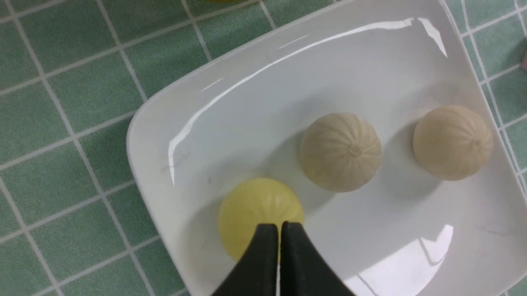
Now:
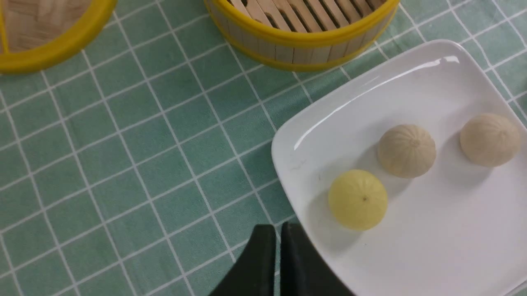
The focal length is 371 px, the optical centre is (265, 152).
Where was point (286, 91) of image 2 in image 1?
[167, 31]
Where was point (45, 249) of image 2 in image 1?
out of view
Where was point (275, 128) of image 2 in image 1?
[143, 94]
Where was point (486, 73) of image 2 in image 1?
[461, 40]
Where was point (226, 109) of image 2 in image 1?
[56, 52]
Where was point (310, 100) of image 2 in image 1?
[207, 53]
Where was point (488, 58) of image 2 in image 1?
[467, 18]
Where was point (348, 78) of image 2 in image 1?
[271, 23]
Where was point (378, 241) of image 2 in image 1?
hidden
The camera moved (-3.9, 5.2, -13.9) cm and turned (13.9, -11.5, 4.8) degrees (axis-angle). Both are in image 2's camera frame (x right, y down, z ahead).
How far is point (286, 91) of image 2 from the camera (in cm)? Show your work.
Same point in image 1: (167, 31)
Lens distortion: small
With the camera's turn undone = (167, 31) rotated by (-13.9, 11.5, -4.8) degrees = (241, 132)
Disparity in x = 241 - 286 = -45 px
Pixels from centre = 241 - 265 = -24 px
Depth = (focal length * move right - pixels from centre * move ahead) / disparity = (371 * (-3.9) - (-24) * (-13.9)) / (-45) = (-1446.9 - 333.6) / (-45) = -1780.5 / (-45) = 39.6 cm
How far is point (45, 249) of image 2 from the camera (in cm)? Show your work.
Same point in image 1: out of view, so can't triangulate
Depth: about 36.0 cm
